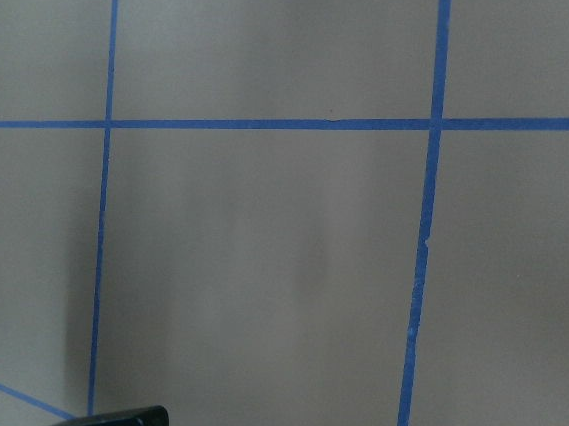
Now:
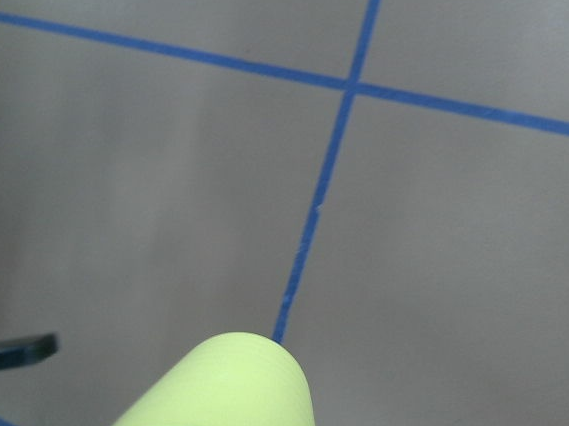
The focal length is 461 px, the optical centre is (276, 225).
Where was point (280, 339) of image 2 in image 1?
[411, 370]
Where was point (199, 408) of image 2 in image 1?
out of view
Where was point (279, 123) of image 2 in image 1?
[373, 170]
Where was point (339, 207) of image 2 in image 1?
[446, 239]
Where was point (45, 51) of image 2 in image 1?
[159, 145]
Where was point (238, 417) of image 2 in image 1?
out of view
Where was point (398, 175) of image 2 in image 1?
[500, 200]
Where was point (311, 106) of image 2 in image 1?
[400, 149]
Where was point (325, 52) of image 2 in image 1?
[405, 97]
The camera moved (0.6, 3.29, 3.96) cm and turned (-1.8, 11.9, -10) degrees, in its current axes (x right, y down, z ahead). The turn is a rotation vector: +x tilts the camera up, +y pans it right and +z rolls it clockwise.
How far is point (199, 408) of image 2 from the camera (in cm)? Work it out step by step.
Match in image 1: out of view, so can't triangulate
Depth by eye ≈ 11.4 cm
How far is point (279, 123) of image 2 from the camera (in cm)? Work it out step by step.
Match in image 1: (373, 170)
Lens distortion: small
Corrected for the turn = (373, 170) rotated by (1.8, -11.9, 10) degrees = (286, 166)
Disparity in y = 166 − 123 = 43 px
Pixels from centre = 166 − 225 = -59 px
Depth = (focal length × move down − pixels from centre × move ahead) / disparity = (461 × 3.29 − (-59) × 3.96) / 43 = (1516.69 − (-233.64)) / 43 = 1750.33 / 43 = 40.7 cm
